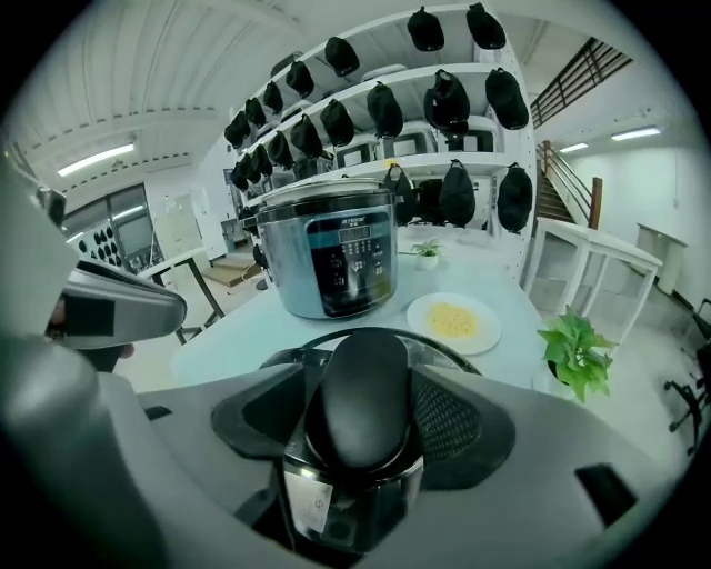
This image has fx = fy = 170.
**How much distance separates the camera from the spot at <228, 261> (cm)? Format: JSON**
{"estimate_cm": 298.1}

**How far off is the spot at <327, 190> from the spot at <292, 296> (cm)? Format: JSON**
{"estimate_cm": 15.5}

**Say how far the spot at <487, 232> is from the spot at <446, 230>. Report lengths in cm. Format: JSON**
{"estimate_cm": 30.6}

